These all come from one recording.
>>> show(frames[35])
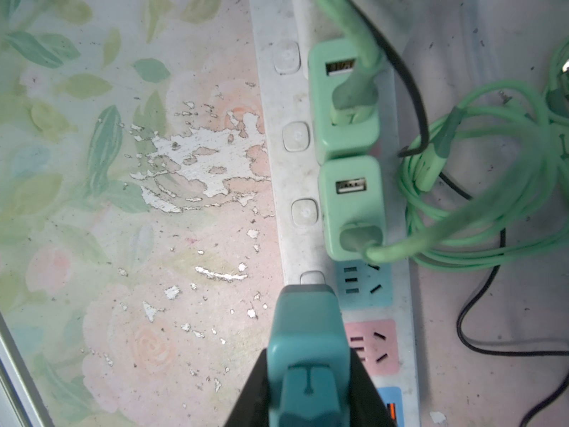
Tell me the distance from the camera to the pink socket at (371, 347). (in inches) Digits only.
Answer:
5.6
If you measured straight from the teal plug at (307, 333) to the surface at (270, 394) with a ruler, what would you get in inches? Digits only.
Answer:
0.8
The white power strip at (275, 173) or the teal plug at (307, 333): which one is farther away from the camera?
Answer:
white power strip
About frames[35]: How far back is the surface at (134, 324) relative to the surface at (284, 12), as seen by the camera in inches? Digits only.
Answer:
2.2
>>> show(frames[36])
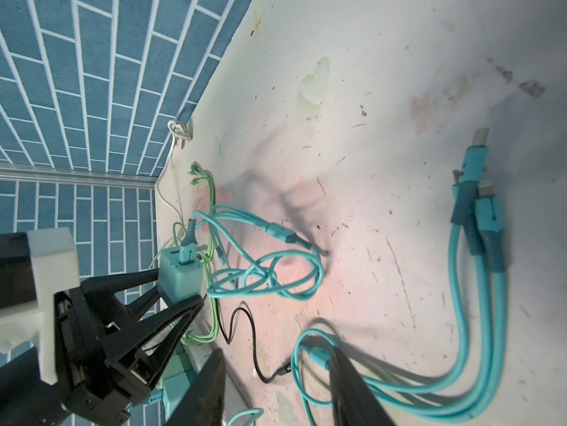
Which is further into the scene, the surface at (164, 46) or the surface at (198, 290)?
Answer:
surface at (164, 46)
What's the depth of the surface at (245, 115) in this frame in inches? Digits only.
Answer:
11.7
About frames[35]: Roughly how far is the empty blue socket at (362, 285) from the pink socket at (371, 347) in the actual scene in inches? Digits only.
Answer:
1.5
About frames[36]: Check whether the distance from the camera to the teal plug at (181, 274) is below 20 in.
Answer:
yes
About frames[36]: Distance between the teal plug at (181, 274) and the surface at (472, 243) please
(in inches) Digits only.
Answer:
7.8
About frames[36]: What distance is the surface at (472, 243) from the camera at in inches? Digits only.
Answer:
4.5
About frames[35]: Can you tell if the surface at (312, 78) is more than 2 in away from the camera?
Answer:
yes
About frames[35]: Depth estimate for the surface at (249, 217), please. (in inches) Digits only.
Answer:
7.1
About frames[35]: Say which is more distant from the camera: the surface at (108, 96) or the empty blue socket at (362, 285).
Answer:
surface at (108, 96)
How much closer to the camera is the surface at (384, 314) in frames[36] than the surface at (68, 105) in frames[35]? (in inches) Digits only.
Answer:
1.8
